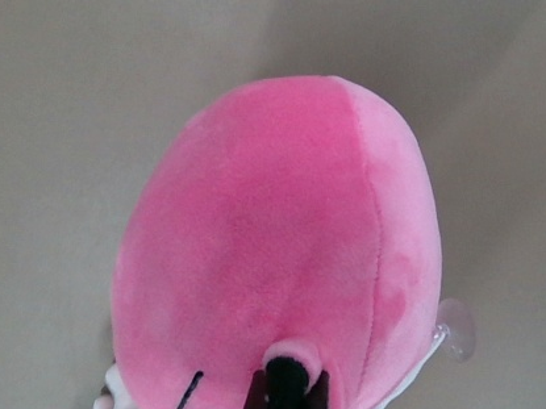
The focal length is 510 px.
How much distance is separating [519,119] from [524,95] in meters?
0.02

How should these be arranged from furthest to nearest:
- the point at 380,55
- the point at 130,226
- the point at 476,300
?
the point at 476,300
the point at 380,55
the point at 130,226

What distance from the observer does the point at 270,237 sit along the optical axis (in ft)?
0.56

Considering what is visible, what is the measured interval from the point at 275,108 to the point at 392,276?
0.236ft

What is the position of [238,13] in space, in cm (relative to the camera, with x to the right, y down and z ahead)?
(-2.3, -13.1, 35.6)

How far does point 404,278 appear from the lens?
175 mm

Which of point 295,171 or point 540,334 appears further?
point 540,334

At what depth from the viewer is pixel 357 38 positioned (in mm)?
359

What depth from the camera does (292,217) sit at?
0.550ft

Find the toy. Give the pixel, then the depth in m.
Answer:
(283,251), 0.167 m

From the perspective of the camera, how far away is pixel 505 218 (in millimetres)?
421

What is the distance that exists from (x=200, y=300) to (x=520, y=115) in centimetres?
31.5

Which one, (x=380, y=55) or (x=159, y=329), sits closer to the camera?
(x=159, y=329)

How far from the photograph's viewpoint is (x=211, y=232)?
0.18 metres

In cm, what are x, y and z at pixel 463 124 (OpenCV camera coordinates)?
(14.9, -6.3, 38.4)

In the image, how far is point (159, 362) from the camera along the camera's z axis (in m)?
0.17

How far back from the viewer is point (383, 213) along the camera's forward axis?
0.563 feet
